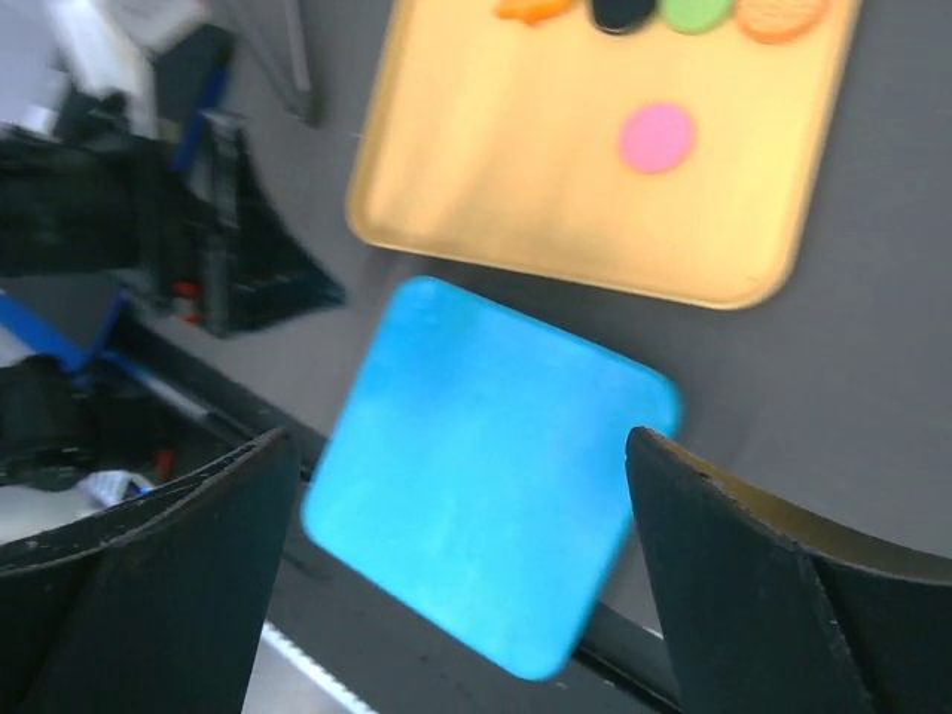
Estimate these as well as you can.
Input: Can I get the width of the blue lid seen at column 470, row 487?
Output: ~183 mm
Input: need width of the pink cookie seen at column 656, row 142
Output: ~45 mm
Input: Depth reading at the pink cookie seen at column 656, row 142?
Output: ~368 mm
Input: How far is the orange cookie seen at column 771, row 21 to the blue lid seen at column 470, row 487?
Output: ~328 mm
